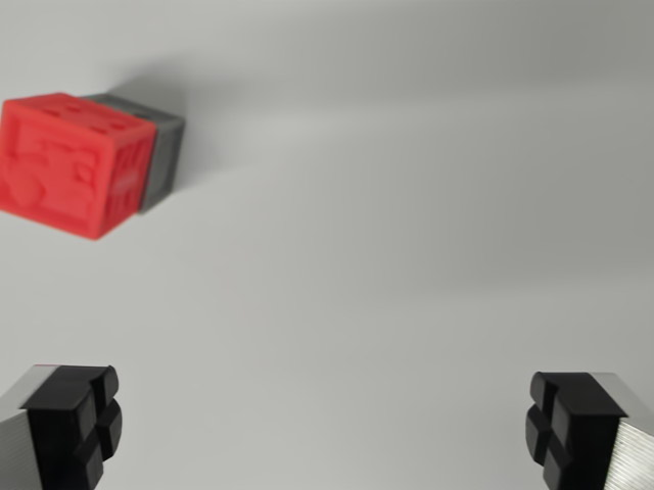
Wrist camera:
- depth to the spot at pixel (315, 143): 34cm
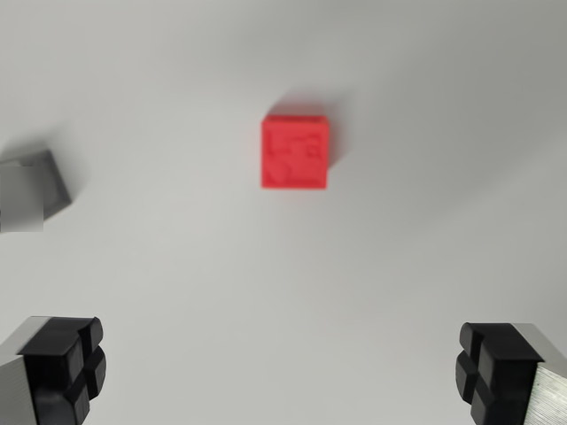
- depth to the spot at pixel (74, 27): 38cm
